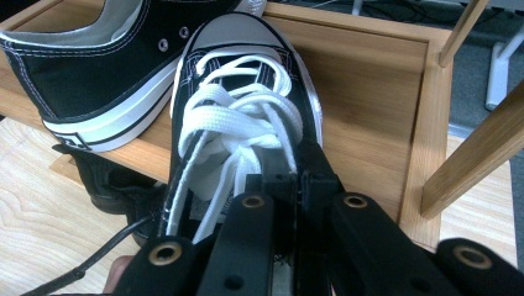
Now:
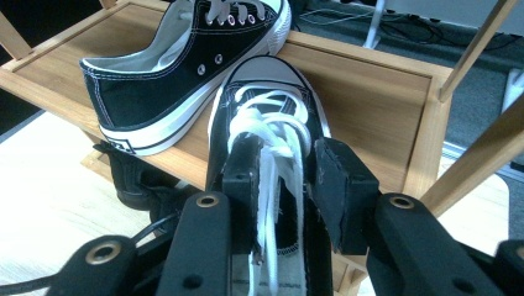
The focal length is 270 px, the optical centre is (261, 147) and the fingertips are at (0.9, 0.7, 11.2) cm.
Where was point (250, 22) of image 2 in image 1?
out of view
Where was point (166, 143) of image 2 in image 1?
[127, 135]
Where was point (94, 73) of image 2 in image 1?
[14, 48]
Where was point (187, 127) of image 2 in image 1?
[153, 115]
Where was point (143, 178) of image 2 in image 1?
[112, 178]
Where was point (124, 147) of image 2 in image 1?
[75, 143]
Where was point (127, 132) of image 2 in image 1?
[75, 124]
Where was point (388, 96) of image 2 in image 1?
[382, 65]
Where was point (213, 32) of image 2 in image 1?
[173, 1]
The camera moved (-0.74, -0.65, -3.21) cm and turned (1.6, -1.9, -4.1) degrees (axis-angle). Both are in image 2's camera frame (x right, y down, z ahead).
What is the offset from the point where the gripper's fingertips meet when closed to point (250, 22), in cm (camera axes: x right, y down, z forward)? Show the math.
Same point in image 1: out of view, so can't triangulate
Depth by eye ≈ 24.8 cm
Right of the camera = (x - centre x) × depth / focal length = (250 - 261) × 24.8 / 270 = -1.0 cm
Down from the camera = (y - centre y) × depth / focal length = (22 - 147) × 24.8 / 270 = -11.5 cm
From the fingertips = (right, down, depth) - fingertips = (-1.0, -11.5, 24.8) - (0.9, 0.7, 11.2) = (-1.9, -12.2, 13.6) cm
Is that point where the fingertips would close? no
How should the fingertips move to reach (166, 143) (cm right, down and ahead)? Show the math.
Same point in image 1: (127, 135)
Lens distortion: small
Corrected for the turn = (127, 135) rotated by (-1.6, 1.9, 4.1) degrees = (139, 134)
Parallax in x = 139 - 166 = -27 px
Pixels from centre = 139 - 261 = -122 px
Depth = (focal length × move right - pixels from centre × move ahead) / parallax = (270 × (-0.74) - (-122) × (-3.21)) / (-27) = (-199.8 - 391.62) / (-27) = -591.42 / (-27) = 21.9 cm
Right of the camera = (x - centre x) × depth / focal length = (166 - 261) × 21.9 / 270 = -7.7 cm
Down from the camera = (y - centre y) × depth / focal length = (143 - 147) × 21.9 / 270 = -0.3 cm
From the fingertips = (right, down, depth) - fingertips = (-7.7, -0.3, 21.9) - (0.9, 0.7, 11.2) = (-8.6, -1.0, 10.7) cm
Is that point where the fingertips would close? no
